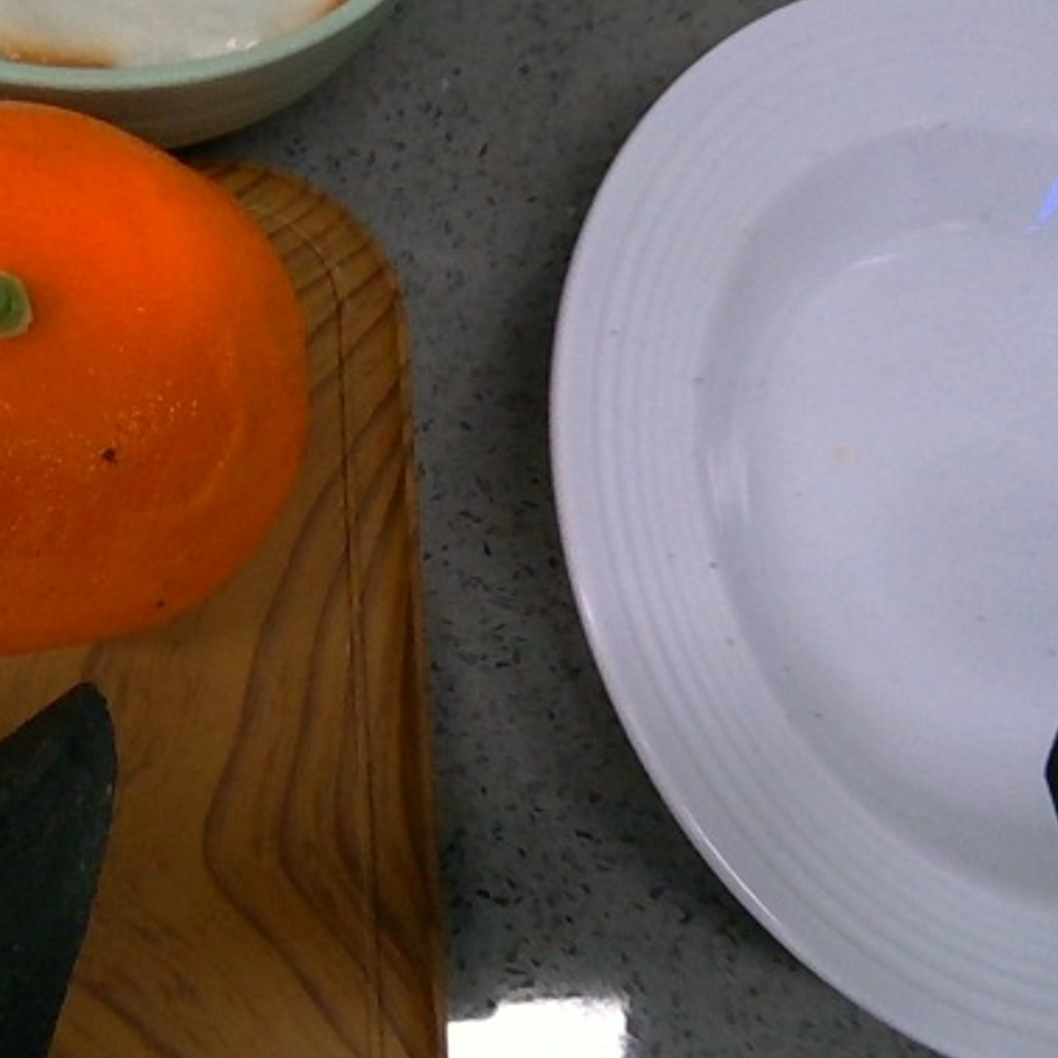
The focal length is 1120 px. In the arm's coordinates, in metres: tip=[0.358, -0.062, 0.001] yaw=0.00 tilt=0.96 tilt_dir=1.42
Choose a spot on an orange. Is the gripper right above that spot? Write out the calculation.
Orange: pixel (51, 482)
Going straight down, the gripper lands at: (391, 865)
Offset right in the picture ~ -0.054 m
Offset up in the picture ~ 0.033 m
Picture right, in the arm's axes = (cos(yaw), sin(yaw)) = (cos(0.00), sin(0.00)) = (1.000, 0.000)
Picture up, in the arm's axes = (-sin(yaw), cos(yaw)) = (0.000, 1.000)
Move = offset right * picture right + offset up * picture up = -0.054 * (1.000, 0.000) + 0.033 * (0.000, 1.000) = (-0.054, 0.033) m
New position = tip + move = (0.358, -0.062) + (-0.054, 0.033) = (0.304, -0.029) m
Length of the move = sqrt((-0.054)**2 + 0.033**2) = 0.063 m
Lined up (within 0.02 m)? 0.063 >= 0.02, so no
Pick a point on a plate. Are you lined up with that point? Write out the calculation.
Plate: pixel (958, 356)
Going straight down, the gripper lands at: (391, 865)
Offset right in the picture ~ 0.122 m
Offset up in the picture ~ 0.114 m
Picture right, in the arm's axes = (cos(yaw), sin(yaw)) = (cos(0.00), sin(0.00)) = (1.000, 0.000)
Picture up, in the arm's axes = (-sin(yaw), cos(yaw)) = (0.000, 1.000)
Move = offset right * picture right + offset up * picture up = 0.122 * (1.000, 0.000) + 0.114 * (0.000, 1.000) = (0.122, 0.114) m
New position = tip + move = (0.358, -0.062) + (0.122, 0.114) = (0.480, 0.052) m
Length of the move = sqrt(0.122**2 + 0.114**2) = 0.167 m
Lined up (within 0.02 m)? 0.167 >= 0.02, so no
